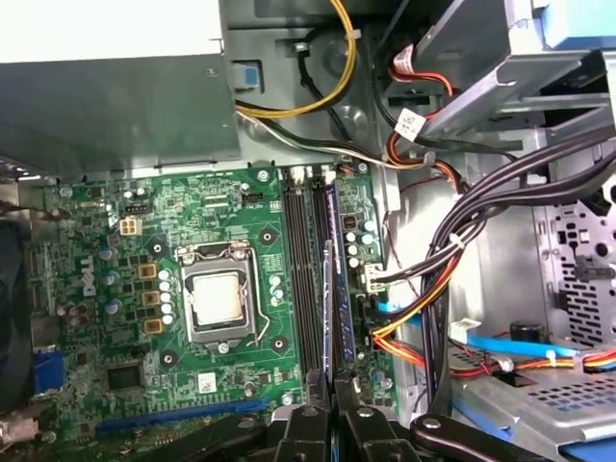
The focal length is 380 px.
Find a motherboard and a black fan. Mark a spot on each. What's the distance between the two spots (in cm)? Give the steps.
Motherboard: at (176, 284), depth ≈ 25.7 cm
Black fan: at (15, 339), depth ≈ 19.5 cm
Offset in the image plane ≈ 6.6 cm
Depth offset = 25.7 - 19.5 = 6.2 cm
Total distance = sqrt(offset in the image plane^2 + depth offset^2) = sqrt(6.6^2 + 6.2^2) = 9.1 cm
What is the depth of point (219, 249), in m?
0.261
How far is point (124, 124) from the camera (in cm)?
18.6
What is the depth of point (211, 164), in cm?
27.2
